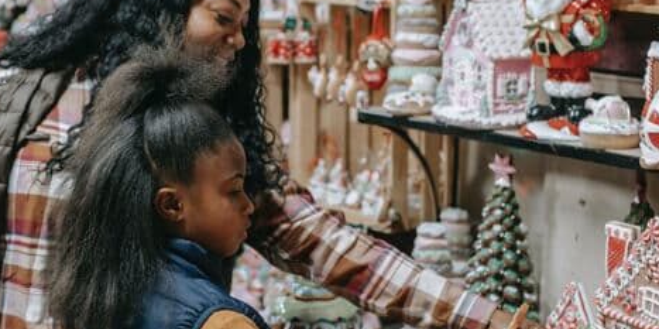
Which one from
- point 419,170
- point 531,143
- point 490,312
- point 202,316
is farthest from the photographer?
point 419,170

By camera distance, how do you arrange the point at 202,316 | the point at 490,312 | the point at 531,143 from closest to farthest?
the point at 202,316
the point at 490,312
the point at 531,143

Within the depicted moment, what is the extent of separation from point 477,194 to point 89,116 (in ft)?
4.28

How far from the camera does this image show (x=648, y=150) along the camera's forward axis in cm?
225

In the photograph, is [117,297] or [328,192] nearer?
[117,297]

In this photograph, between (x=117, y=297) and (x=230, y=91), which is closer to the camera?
(x=117, y=297)

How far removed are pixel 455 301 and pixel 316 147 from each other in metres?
1.52

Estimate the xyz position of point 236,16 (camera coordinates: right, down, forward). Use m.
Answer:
(-0.14, -0.22, 2.10)

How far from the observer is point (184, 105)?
178cm

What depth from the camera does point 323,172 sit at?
3.50 metres

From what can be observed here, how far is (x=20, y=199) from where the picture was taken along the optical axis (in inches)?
83.2

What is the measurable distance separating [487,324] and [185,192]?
1.93ft

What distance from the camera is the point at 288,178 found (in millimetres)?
2279

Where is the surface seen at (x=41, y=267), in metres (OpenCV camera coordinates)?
(-0.43, 0.16, 2.11)

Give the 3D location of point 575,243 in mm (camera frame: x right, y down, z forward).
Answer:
(483, 155, 2762)

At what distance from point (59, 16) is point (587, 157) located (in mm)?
901

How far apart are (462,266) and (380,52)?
49 cm

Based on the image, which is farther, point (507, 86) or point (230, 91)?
point (507, 86)

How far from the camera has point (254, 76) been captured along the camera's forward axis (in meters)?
2.27

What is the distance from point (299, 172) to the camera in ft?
11.9

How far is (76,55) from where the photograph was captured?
2.17 m

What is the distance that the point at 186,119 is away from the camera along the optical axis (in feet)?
5.74

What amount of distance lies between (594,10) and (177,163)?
100 centimetres
